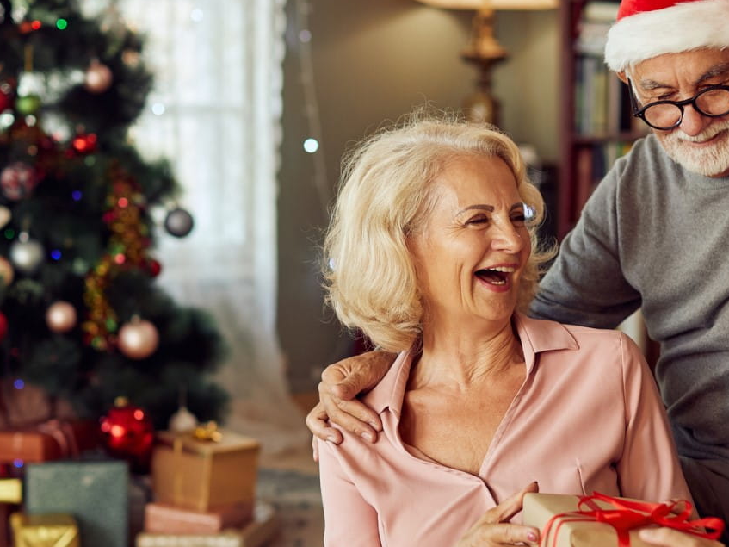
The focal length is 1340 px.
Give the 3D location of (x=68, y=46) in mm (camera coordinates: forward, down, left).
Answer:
(3641, -609, 792)

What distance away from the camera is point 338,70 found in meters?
5.49

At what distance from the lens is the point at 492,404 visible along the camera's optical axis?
186 cm

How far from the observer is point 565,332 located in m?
1.88

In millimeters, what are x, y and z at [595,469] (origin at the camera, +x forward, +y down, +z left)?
(1774, 261, -307)

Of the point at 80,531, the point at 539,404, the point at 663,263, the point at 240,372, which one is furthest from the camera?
the point at 240,372

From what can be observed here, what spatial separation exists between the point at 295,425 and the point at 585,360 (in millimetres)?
3470

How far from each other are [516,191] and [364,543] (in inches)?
21.1

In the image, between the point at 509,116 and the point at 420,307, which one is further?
the point at 509,116

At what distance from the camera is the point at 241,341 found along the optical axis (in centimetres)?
529

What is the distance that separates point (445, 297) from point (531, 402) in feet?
0.63

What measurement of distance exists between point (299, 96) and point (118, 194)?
1853 mm

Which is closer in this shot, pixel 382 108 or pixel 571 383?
pixel 571 383

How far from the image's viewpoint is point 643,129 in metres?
4.86

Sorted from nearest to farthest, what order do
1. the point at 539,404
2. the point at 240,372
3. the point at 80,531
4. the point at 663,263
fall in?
the point at 539,404, the point at 663,263, the point at 80,531, the point at 240,372

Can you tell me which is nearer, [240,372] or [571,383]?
[571,383]

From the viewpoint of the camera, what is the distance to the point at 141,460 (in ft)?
12.3

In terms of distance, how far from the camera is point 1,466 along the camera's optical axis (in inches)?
143

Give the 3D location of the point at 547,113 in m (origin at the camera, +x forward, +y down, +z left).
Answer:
(5.83, -0.70, -0.80)

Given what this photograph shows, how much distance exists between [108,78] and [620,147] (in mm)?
2170

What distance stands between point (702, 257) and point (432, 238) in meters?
0.52

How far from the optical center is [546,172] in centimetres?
570

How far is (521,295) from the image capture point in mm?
2000
